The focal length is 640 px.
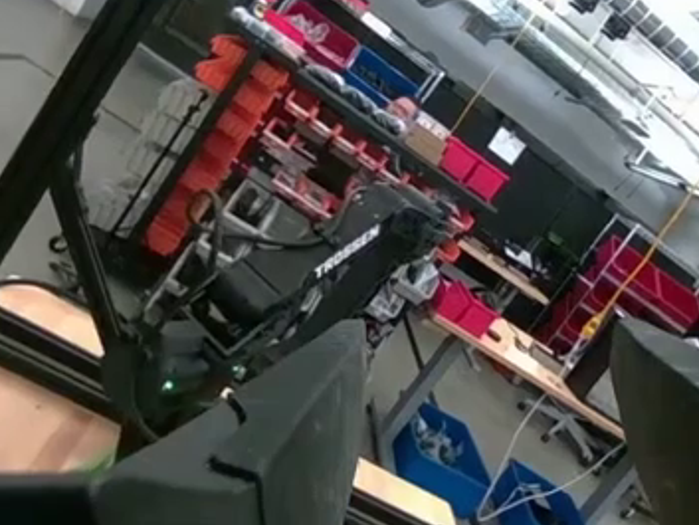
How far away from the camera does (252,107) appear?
263.4cm

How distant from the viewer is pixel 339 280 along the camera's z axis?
2.240 feet

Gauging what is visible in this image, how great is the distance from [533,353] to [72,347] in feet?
7.62

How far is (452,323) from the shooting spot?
2.47 meters

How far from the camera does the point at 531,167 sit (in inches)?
199.77

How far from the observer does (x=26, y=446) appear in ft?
2.22

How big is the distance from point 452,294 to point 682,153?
336.4 centimetres

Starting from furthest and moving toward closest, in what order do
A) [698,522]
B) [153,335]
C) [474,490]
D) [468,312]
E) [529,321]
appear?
[529,321], [474,490], [468,312], [153,335], [698,522]

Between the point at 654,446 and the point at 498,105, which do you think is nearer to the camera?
the point at 654,446

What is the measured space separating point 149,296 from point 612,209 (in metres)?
3.85

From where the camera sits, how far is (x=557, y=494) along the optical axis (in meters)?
3.25

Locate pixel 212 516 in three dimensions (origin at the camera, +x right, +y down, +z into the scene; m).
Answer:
(-0.010, 0.019, 0.051)

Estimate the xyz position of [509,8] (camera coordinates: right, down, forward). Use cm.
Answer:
(123.4, -194.5, 472.4)

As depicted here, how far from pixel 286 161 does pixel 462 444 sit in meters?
1.65

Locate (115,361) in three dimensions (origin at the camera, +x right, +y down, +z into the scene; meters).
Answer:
(-0.193, 0.082, 0.565)

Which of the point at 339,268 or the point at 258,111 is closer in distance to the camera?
the point at 339,268

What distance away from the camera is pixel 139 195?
2674 mm

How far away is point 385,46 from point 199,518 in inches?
186.04

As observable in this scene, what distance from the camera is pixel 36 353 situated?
2.560ft

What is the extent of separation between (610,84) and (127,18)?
188.81 inches

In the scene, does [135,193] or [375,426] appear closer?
[135,193]

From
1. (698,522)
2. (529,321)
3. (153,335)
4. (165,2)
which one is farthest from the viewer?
(529,321)

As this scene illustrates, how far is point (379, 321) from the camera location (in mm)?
2469
